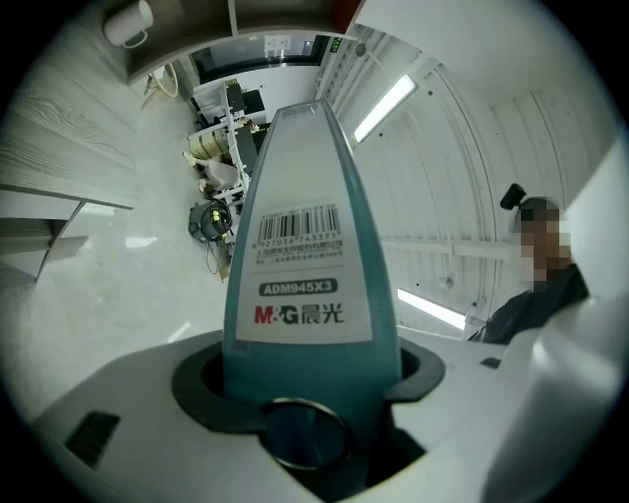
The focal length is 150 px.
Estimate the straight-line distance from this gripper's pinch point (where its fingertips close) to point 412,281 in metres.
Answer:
2.97

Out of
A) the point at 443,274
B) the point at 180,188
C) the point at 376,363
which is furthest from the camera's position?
the point at 443,274

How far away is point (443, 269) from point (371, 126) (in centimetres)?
219.7

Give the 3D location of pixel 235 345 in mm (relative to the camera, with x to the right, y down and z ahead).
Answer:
(-39, 47, 63)

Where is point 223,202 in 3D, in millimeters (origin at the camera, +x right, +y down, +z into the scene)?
(-1143, -639, 1674)

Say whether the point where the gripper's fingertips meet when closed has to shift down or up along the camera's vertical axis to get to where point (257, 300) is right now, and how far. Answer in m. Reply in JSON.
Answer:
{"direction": "up", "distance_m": 0.030}

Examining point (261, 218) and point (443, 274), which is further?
point (443, 274)

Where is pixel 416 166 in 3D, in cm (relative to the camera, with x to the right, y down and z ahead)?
(139.7, -117.8, 161.5)

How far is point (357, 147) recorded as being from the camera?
8.548ft

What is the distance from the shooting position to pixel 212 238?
1662mm

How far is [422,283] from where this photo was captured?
2184 millimetres

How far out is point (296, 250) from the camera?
7.6 centimetres

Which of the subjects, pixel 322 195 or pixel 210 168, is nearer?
pixel 322 195

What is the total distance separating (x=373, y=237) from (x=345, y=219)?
18 millimetres

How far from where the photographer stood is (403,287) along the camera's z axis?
2687mm

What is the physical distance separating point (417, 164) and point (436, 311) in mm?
1982

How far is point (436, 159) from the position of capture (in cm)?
129.7

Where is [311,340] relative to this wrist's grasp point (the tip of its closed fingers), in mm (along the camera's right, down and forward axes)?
(-9, -15, -51)

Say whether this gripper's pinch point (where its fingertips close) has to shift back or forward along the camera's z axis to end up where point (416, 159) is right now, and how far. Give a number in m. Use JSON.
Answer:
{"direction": "forward", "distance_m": 1.459}

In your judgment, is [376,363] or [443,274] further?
[443,274]

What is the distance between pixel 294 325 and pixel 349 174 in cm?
9.4

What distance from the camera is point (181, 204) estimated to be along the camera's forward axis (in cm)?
138.7

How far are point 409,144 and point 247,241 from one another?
2480mm

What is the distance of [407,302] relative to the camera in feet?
6.90

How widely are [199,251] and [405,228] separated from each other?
10.021 feet

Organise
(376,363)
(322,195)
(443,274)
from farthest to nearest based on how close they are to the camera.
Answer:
(443,274)
(322,195)
(376,363)

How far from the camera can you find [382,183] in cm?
237.7
